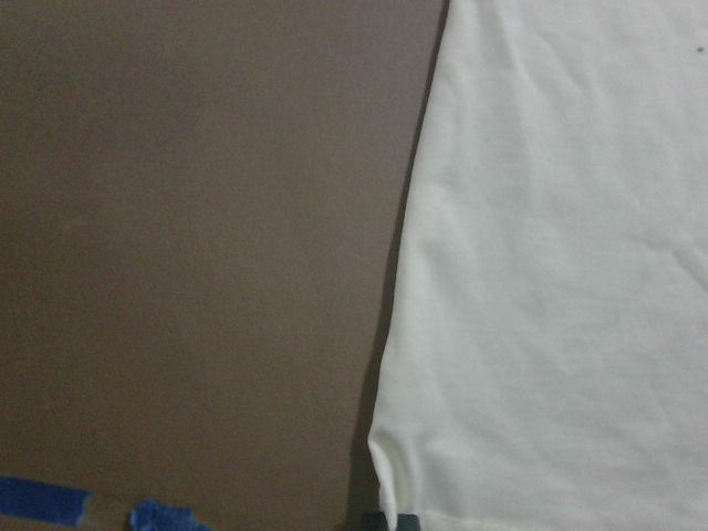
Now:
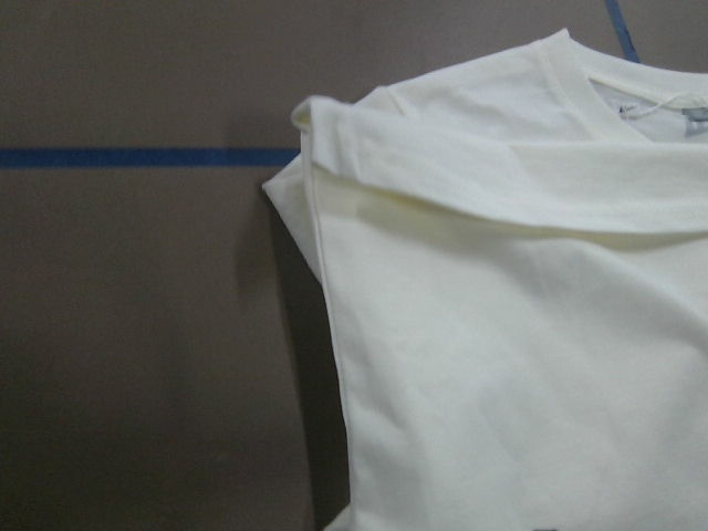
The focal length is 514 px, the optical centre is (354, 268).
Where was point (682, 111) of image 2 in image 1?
out of view
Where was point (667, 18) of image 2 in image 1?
out of view
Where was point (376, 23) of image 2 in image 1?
out of view
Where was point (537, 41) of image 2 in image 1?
out of view
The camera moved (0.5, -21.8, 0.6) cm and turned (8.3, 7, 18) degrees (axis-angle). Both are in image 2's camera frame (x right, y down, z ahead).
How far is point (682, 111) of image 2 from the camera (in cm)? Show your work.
Same point in image 1: out of view, so can't triangulate
Depth by eye ≈ 31.3 cm
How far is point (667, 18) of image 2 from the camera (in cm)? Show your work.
Same point in image 1: out of view, so can't triangulate
Depth by eye ≈ 34.1 cm
